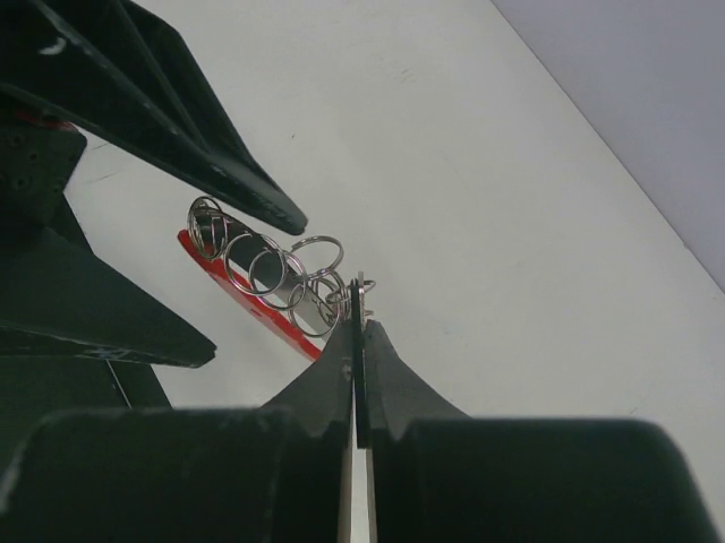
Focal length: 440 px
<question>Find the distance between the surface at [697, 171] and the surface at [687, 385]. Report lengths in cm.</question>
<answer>approximately 28.1 centimetres</answer>
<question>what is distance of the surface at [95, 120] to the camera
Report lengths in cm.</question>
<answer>approximately 10.0 centimetres</answer>
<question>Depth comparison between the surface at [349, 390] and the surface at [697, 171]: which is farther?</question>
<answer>the surface at [697, 171]</answer>
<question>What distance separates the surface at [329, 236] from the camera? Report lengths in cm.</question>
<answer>approximately 52.8 centimetres</answer>
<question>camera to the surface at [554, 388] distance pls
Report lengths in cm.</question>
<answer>approximately 53.1 centimetres</answer>
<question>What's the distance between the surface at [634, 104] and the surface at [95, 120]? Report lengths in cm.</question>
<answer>approximately 69.8 centimetres</answer>
